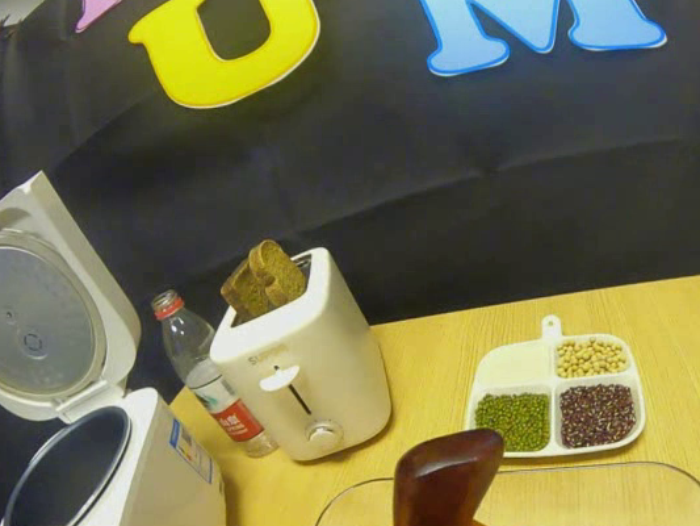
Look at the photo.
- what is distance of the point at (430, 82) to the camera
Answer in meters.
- Looks like 0.523 meters.
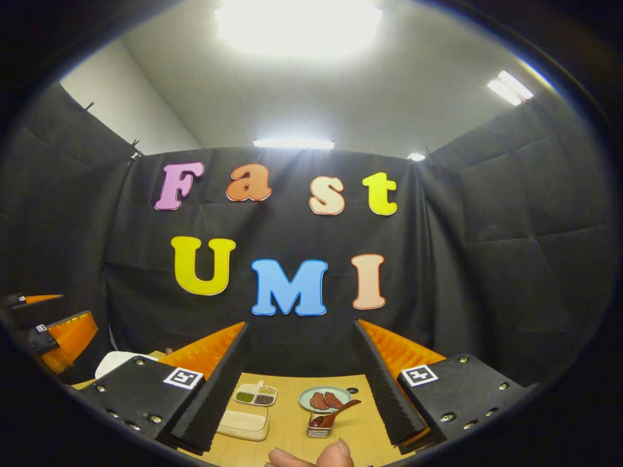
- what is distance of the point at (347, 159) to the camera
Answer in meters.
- Looks like 1.143 meters.
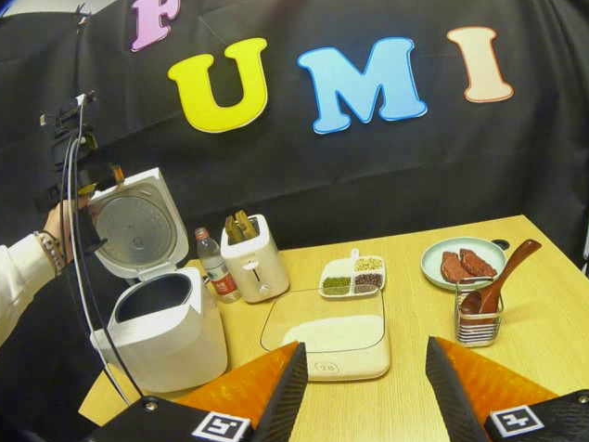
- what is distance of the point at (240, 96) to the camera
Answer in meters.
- Looks like 0.820 meters.
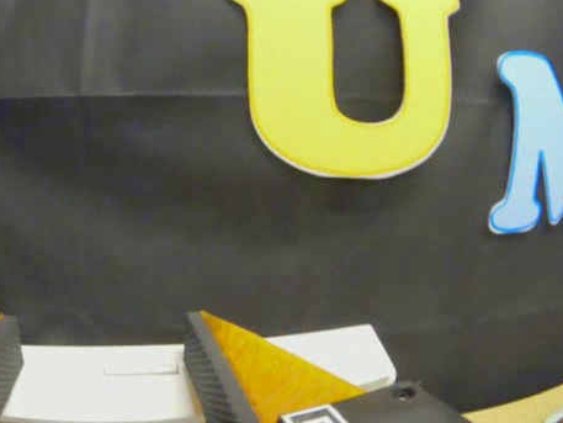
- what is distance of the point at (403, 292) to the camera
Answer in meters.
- Looks like 0.622 meters.
